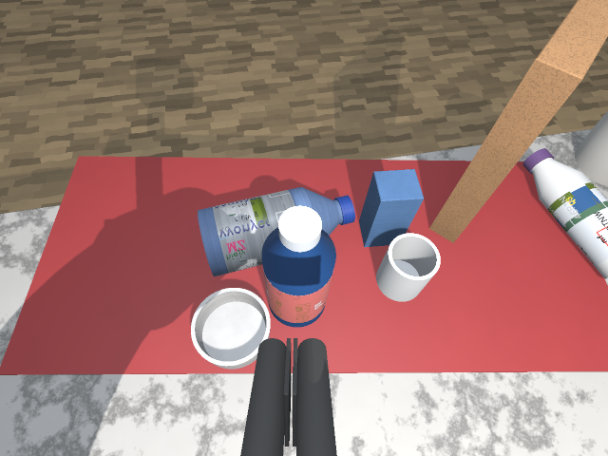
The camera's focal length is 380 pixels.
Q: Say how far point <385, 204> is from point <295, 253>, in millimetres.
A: 120 mm
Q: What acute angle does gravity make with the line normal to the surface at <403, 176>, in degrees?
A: 0 deg
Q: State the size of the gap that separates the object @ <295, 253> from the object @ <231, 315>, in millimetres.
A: 4 mm
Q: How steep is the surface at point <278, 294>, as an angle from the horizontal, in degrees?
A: 90 deg
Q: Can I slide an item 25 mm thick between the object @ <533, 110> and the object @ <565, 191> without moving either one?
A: no
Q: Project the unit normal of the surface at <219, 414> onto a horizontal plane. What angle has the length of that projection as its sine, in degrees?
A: 0 deg
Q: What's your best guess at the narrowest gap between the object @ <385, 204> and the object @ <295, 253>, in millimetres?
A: 66 mm
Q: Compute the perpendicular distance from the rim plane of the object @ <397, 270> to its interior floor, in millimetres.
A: 53 mm
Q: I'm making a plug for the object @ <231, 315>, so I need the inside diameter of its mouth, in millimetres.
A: 65 mm
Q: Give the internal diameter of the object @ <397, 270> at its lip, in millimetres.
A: 42 mm
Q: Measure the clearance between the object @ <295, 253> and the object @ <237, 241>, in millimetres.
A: 5 mm
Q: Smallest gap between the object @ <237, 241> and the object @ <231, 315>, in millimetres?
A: 16 mm
